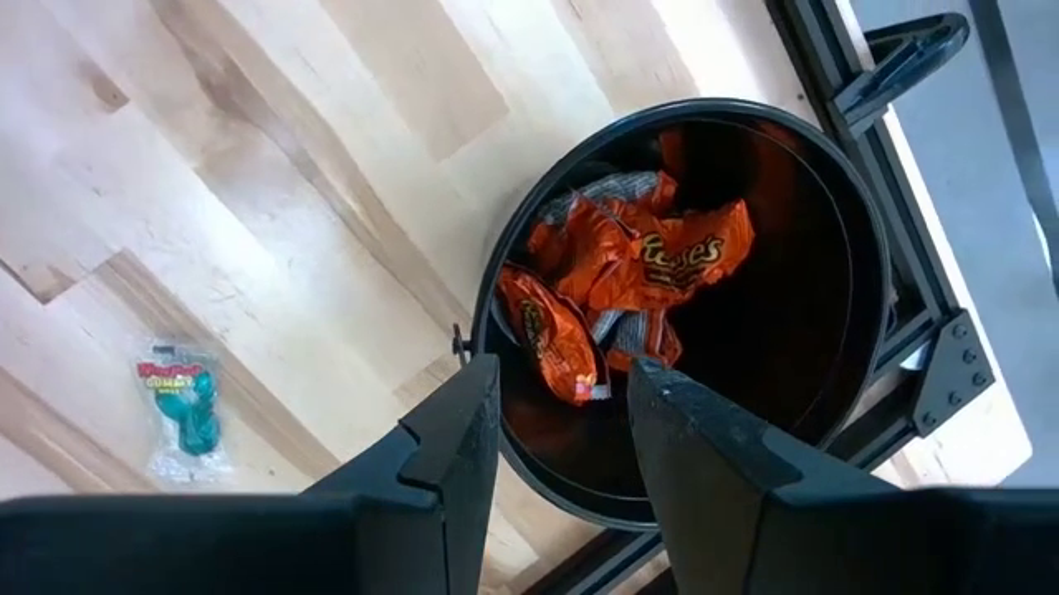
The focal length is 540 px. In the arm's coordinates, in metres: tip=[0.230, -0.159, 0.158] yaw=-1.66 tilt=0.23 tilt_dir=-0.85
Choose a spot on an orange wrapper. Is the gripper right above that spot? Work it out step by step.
Orange wrapper: at (546, 319)
Spot straight below the gripper: (502, 281)
Offset right in the picture ≈ 0.020 m
Offset up in the picture ≈ -0.016 m
Picture right, in the arm's axes = (cos(yaw), sin(yaw)) = (cos(-1.66), sin(-1.66)) = (-0.089, -0.996)
Picture up, in the arm's axes = (-sin(yaw), cos(yaw)) = (0.996, -0.089)
Move = offset right · picture right + offset up · picture up = 0.020 · (-0.089, -0.996) + (-0.016) · (0.996, -0.089) = (-0.018, -0.018) m
Target = tip + move = (0.230, -0.159) + (-0.018, -0.018) = (0.212, -0.177) m
Length of the move = √((-0.018)² + (-0.018)²) = 0.025 m
Lined up (within 0.02 m)? 0.025 ≥ 0.02, so no
